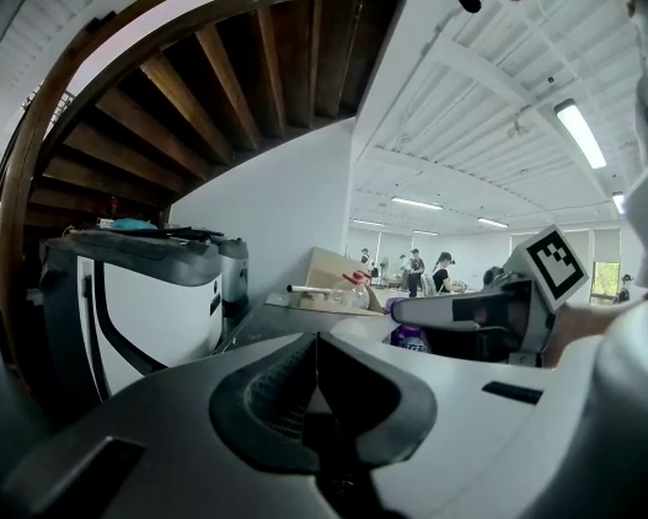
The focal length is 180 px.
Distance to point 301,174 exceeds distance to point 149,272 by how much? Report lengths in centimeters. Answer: About 123 centimetres.
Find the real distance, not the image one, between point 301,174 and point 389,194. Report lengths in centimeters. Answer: About 304 centimetres.
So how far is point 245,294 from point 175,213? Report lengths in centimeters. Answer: About 109 centimetres.
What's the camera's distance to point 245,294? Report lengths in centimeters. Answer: About 136 centimetres.
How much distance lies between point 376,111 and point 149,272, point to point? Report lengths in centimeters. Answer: About 187 centimetres.
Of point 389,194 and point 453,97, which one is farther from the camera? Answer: Point 389,194.
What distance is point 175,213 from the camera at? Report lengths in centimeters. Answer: About 146 centimetres.
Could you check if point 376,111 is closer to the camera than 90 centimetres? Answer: No.
